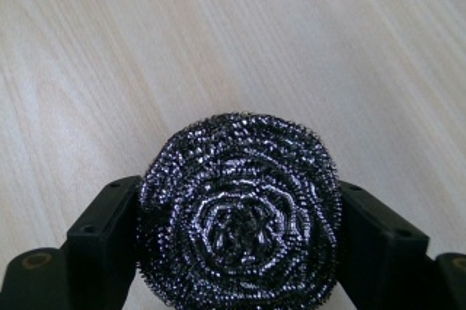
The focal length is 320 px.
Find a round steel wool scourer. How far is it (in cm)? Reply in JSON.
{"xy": [241, 198], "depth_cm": 6.7}
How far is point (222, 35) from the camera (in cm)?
12.3
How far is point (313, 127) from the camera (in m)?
0.119
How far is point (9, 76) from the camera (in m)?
0.127
